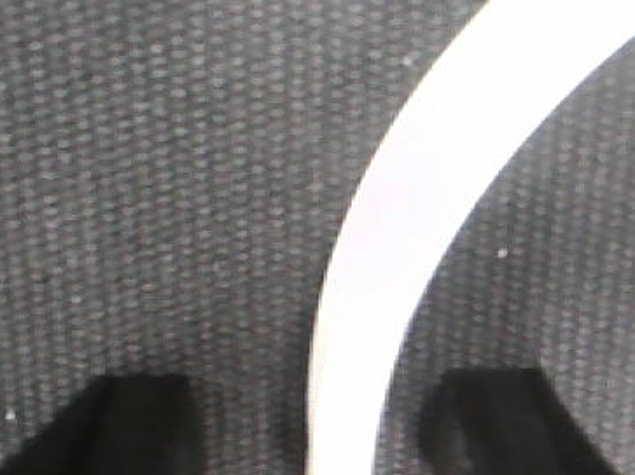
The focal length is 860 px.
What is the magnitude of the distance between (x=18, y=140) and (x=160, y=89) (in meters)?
0.019

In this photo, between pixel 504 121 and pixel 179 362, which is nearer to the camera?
pixel 504 121

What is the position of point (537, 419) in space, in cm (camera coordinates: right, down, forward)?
(2.3, 1.9, 9.3)

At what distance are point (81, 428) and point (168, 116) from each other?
0.122 feet

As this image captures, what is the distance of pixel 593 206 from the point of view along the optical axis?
0.108m

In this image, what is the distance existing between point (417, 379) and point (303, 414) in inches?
0.64

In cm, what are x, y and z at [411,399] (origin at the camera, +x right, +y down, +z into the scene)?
(1.3, 2.2, 11.8)

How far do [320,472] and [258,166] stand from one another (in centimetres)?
3.7

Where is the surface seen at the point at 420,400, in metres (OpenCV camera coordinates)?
(0.014, 0.022, 0.117)

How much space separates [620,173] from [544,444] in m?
0.036

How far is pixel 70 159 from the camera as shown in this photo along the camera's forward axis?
106mm

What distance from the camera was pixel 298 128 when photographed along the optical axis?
10.2cm

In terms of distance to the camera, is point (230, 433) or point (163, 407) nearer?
point (163, 407)

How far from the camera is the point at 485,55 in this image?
91 mm

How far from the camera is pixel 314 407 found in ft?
0.329

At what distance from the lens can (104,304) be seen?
0.112 m

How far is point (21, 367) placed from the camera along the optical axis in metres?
0.115

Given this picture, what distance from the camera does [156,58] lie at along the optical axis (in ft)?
0.331

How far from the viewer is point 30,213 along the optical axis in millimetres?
108

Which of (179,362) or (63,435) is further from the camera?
(179,362)
